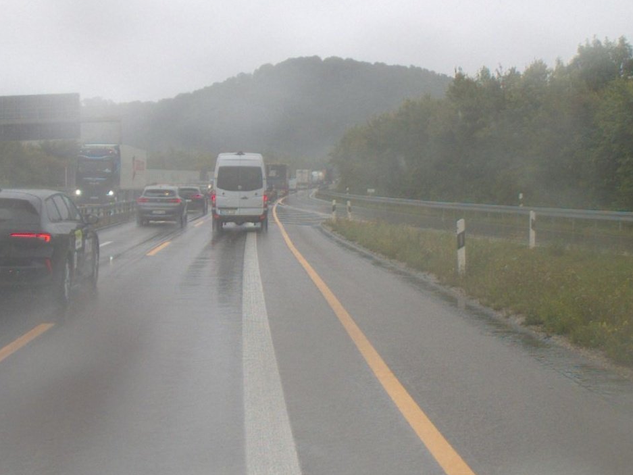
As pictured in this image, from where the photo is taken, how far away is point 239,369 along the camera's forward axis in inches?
354

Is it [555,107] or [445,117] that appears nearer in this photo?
[555,107]

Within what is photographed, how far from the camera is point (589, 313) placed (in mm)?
12018

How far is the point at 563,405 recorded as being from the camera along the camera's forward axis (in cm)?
787

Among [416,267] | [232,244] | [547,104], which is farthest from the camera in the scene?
[547,104]

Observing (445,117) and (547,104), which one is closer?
(547,104)

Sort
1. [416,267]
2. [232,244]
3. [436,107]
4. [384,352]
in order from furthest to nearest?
[436,107], [232,244], [416,267], [384,352]

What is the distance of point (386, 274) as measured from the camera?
19360mm

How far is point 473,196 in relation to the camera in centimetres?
6569

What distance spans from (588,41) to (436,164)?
1361 cm

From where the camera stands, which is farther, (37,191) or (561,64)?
(561,64)

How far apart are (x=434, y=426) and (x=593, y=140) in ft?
146

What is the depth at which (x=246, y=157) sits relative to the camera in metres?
37.3

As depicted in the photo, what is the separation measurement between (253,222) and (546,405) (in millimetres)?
29765

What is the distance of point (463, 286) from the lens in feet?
58.1

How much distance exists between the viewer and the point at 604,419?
737cm

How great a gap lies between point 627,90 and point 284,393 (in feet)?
137

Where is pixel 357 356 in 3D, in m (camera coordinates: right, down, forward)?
(0.36, 1.01, 9.83)

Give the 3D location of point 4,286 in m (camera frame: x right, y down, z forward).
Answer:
(-3.58, 0.53, 12.37)

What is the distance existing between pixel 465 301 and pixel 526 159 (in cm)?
4098

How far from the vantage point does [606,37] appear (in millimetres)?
68382

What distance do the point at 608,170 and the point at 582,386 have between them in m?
41.6

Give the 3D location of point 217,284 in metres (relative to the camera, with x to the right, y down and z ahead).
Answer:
(-3.36, 1.52, 37.22)
